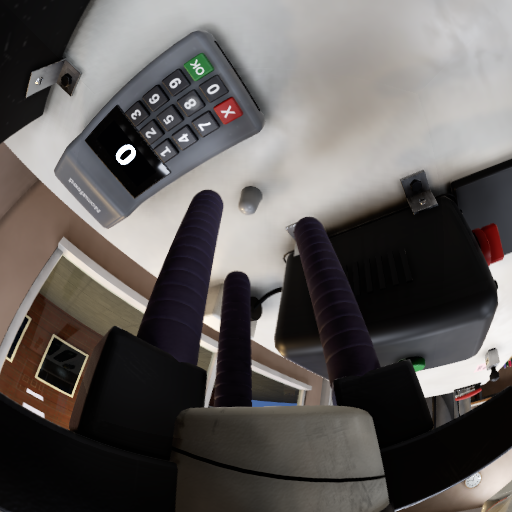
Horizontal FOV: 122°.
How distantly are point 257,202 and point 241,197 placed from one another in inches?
0.53

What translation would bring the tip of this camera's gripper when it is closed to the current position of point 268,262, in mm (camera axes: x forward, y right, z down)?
(123, 17, 19)

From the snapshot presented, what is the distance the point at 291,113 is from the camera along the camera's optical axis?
13.9 centimetres

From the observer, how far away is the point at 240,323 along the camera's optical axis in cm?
11.9

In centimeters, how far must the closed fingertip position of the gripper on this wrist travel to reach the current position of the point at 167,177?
7.7

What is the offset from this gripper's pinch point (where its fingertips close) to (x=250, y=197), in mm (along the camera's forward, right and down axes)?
(44, -2, -34)

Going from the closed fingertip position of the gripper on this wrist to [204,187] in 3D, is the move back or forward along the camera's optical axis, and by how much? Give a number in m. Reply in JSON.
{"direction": "forward", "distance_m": 0.061}

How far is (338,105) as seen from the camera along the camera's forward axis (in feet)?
0.417

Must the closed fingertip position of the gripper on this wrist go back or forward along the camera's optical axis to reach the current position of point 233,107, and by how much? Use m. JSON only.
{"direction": "back", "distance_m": 0.020}

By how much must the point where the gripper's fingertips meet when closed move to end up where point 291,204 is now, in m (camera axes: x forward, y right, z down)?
(0.058, 0.033, -0.031)

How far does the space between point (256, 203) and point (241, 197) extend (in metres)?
0.013

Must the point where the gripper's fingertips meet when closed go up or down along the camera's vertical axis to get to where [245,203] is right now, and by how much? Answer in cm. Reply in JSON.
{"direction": "up", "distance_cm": 2.8}

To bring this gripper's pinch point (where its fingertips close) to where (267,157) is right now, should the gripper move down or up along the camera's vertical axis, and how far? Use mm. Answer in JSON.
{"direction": "up", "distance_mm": 61}

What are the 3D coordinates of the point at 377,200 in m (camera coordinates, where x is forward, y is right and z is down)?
(0.175, 0.099, -0.045)

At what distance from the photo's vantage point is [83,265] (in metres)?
1.137

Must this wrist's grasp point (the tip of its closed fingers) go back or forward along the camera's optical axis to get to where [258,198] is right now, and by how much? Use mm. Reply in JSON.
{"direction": "forward", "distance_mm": 49}

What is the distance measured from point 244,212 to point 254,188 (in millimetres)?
22

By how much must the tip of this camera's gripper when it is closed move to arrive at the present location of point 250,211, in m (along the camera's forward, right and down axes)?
(0.045, -0.002, -0.023)

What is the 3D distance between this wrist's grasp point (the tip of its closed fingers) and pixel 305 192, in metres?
0.074

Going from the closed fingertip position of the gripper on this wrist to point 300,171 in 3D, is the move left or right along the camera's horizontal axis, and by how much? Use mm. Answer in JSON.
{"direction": "right", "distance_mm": 37}
